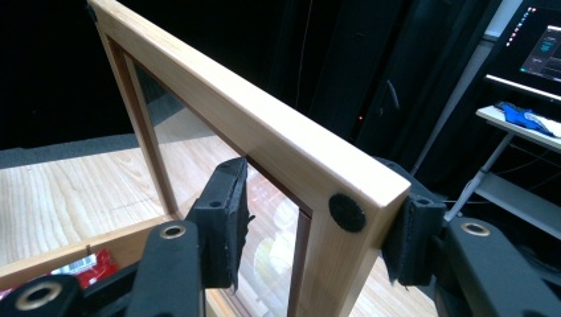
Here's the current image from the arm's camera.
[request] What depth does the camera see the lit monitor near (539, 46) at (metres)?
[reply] I'd estimate 1.39 meters.
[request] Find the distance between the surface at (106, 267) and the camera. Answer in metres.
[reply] Its depth is about 0.27 meters.
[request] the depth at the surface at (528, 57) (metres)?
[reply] About 1.43 meters from the camera.
